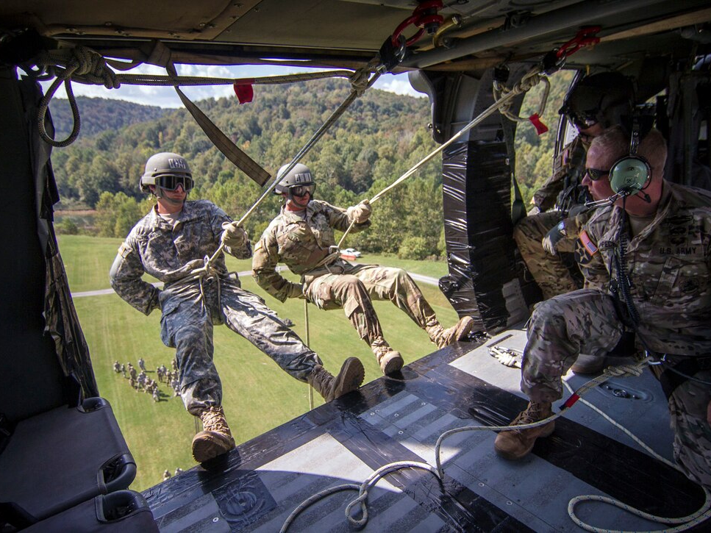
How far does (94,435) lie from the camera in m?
1.75

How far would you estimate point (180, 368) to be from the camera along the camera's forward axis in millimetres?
2598

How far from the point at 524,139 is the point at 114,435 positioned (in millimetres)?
49260

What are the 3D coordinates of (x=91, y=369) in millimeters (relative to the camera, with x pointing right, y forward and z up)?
(-1214, 2052, -473)

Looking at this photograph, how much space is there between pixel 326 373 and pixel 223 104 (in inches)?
2432

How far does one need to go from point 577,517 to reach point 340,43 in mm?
2417

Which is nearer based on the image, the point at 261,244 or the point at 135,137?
the point at 261,244

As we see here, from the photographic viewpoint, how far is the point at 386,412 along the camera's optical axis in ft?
7.89

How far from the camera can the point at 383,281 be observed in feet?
10.7

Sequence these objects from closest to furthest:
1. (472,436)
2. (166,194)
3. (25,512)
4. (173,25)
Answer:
(25,512) → (173,25) → (472,436) → (166,194)

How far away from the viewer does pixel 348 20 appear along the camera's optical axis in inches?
79.4

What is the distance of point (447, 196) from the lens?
11.8 ft

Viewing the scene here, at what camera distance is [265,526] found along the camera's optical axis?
67.6 inches

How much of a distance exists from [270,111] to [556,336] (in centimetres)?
4711

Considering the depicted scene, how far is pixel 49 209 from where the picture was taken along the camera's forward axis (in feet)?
6.16

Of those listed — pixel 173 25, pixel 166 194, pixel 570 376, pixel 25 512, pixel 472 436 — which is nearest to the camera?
pixel 25 512

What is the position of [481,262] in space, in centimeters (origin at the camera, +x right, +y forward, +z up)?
(101, 354, 4)

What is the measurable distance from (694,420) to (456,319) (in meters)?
18.6

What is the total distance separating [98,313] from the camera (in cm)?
2756

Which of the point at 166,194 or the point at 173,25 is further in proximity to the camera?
the point at 166,194

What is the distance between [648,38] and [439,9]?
2.40m

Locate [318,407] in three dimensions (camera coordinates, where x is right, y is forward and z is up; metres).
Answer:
(-0.21, 2.51, -0.80)

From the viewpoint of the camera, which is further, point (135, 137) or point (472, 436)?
point (135, 137)
